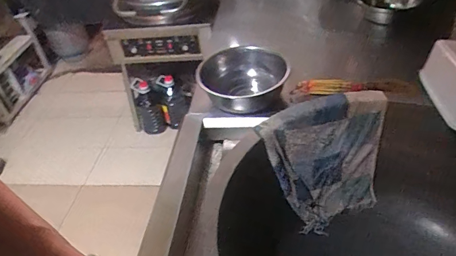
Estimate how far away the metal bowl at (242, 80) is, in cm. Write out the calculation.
Endpoints: (195, 75), (289, 75)
Actual size ≈ 26.7 cm
Apparent size = 289 − 195 = 94 px
Focal length ≈ 360 px
Depth = focal length × actual size ÷ apparent size = 360 × 26.7 ÷ 94 = 102.3 cm
